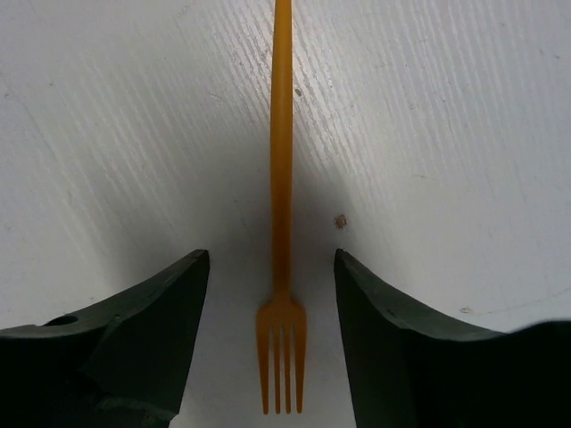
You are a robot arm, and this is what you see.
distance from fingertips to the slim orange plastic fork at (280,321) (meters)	0.030
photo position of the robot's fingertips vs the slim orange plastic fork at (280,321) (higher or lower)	higher
